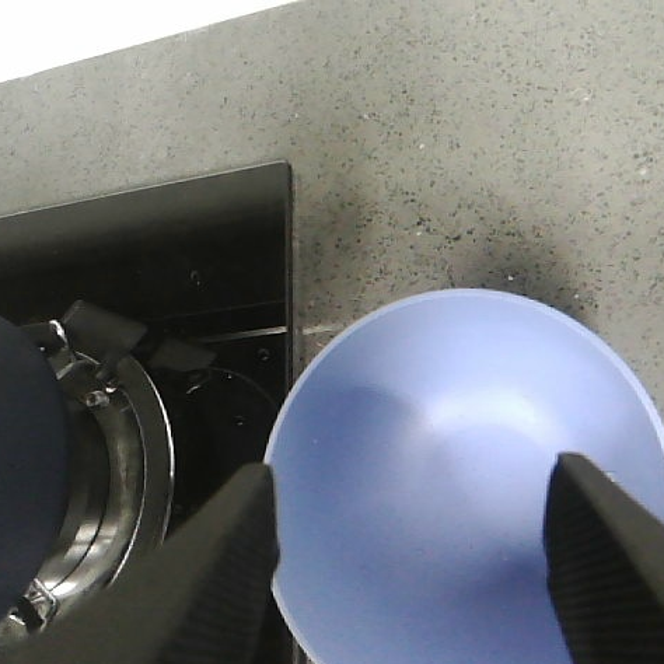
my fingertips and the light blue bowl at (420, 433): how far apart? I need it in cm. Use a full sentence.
Measured from the fingertips, the light blue bowl at (420, 433) is 19.3 centimeters away.

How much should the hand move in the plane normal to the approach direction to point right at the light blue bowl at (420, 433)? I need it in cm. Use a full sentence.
In the gripper's frame, pointing the fingers straight at the light blue bowl at (420, 433) calls for a shift of 0.4 centimeters to the right and 8.5 centimeters down.

